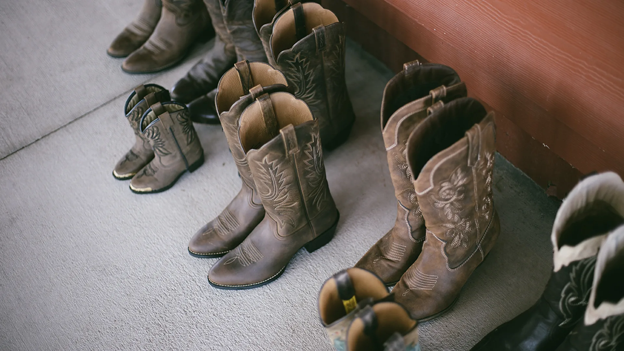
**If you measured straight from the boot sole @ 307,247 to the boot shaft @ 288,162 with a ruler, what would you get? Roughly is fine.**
The estimated distance from the boot shaft @ 288,162 to the boot sole @ 307,247 is 0.19 meters.

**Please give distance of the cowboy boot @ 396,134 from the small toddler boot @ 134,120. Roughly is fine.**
In the real scene, the cowboy boot @ 396,134 and the small toddler boot @ 134,120 are separated by 0.49 meters, point to point.

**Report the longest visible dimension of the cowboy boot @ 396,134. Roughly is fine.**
The actual length of the cowboy boot @ 396,134 is close to 0.29 meters.

